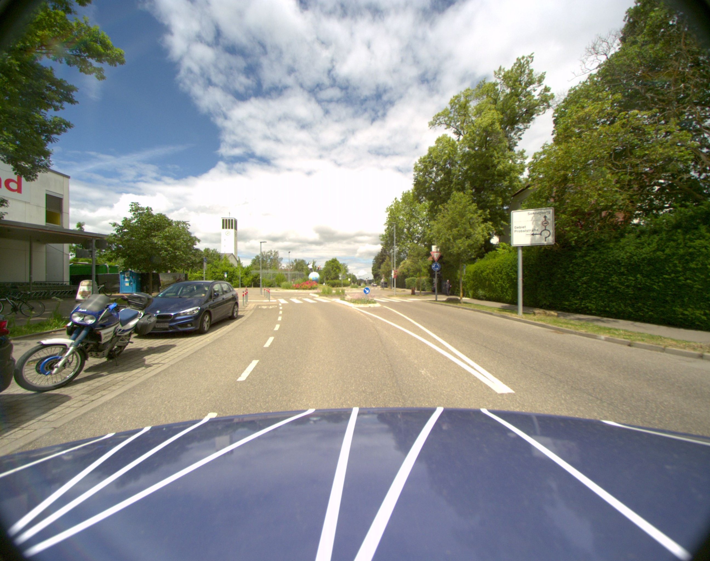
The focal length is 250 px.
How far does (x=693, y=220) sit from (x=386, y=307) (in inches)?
461

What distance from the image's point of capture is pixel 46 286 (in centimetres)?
1765

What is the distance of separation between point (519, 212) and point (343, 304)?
10.6 meters

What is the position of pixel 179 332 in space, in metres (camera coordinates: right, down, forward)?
(-4.74, 1.31, 6.69)

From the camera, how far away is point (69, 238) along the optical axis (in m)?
17.0

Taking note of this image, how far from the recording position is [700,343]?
6.53 metres

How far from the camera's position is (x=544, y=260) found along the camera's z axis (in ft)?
45.0

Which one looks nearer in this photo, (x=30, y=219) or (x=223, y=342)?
(x=223, y=342)

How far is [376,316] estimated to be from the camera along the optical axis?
1090 cm

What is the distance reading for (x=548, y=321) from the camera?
9.46 m

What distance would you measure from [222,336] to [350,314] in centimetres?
570

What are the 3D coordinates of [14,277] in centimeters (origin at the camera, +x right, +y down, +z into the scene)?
(-2477, -42, 1809)

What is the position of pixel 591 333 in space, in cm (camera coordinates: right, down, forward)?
(708, 150, 750)

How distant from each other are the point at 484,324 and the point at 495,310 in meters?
4.80

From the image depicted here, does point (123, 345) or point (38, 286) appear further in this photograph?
point (38, 286)

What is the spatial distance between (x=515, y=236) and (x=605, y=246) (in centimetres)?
402

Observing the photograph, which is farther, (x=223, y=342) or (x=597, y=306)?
(x=597, y=306)

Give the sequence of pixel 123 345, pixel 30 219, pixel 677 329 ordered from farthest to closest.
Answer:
pixel 30 219, pixel 677 329, pixel 123 345

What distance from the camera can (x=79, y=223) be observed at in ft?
89.1

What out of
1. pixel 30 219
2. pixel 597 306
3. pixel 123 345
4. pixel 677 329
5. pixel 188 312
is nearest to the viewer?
pixel 123 345

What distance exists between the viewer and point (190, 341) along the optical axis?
23.0 ft

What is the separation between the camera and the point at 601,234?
1137 centimetres

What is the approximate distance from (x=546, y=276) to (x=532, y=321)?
592cm
